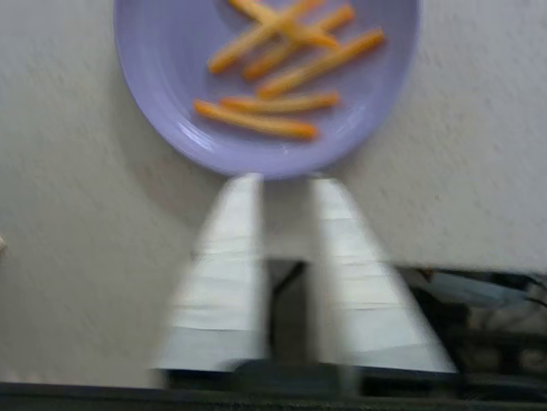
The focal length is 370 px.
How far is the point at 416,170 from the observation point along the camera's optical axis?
0.283m

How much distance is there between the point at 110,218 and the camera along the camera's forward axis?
302mm

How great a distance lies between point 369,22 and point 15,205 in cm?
31.5

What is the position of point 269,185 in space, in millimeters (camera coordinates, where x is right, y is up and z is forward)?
(-4, 16, 293)

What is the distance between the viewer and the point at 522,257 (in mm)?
293

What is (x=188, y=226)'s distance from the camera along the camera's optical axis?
30.4 centimetres

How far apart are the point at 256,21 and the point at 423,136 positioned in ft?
0.481

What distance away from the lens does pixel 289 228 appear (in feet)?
0.986

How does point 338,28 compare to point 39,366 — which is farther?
point 39,366

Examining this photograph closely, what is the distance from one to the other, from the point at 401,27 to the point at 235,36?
11.5 cm

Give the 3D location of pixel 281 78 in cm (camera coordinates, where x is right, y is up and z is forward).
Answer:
(0.6, 9.2, 26.8)

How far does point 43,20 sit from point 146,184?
0.144 meters

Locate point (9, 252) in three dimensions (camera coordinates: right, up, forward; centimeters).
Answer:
(-23.3, -4.2, 30.7)

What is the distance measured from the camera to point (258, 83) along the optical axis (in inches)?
10.70

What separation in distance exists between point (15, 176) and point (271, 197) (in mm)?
216

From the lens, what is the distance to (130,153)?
0.953 feet

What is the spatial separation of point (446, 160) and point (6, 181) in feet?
1.158

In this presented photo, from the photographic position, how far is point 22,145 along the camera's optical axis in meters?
0.288

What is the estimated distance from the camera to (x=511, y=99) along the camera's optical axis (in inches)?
10.47
